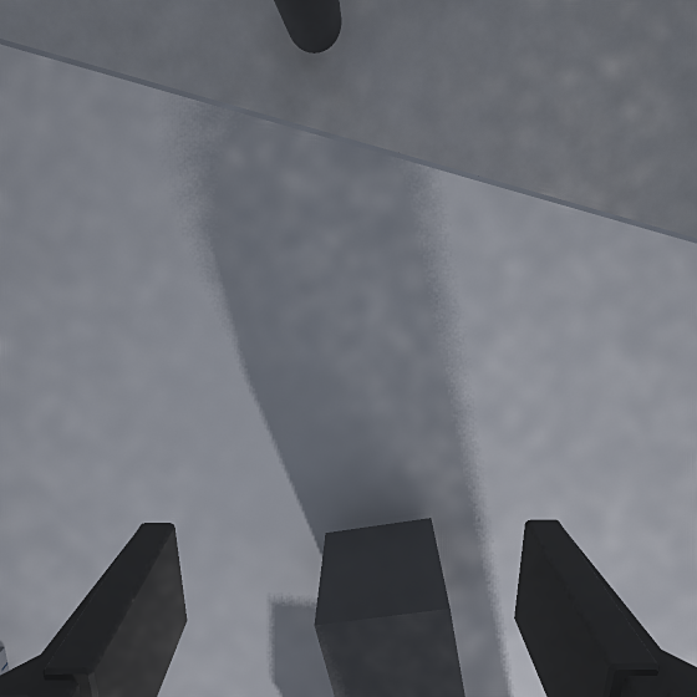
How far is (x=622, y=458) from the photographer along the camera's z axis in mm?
200

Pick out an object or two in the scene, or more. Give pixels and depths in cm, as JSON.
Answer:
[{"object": "cube", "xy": [386, 614], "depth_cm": 16.8}]

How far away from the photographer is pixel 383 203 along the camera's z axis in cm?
17.2

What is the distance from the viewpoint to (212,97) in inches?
31.06

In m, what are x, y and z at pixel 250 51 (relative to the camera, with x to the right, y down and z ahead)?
(-0.162, -0.493, 0.766)

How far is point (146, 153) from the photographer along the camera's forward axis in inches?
6.68

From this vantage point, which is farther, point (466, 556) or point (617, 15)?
point (617, 15)

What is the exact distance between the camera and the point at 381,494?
0.689 ft

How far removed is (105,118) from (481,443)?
19.4cm

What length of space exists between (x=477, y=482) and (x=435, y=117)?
0.742 meters

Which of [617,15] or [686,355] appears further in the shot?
[617,15]

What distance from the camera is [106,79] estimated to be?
16.3cm

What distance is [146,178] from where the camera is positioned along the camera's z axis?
17.2 cm

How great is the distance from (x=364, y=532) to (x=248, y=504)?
55 mm

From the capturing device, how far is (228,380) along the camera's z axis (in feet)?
0.642

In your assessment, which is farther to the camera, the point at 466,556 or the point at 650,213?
the point at 650,213

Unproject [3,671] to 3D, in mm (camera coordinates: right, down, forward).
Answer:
(-184, 172, 246)

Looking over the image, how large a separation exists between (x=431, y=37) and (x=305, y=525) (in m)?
0.811
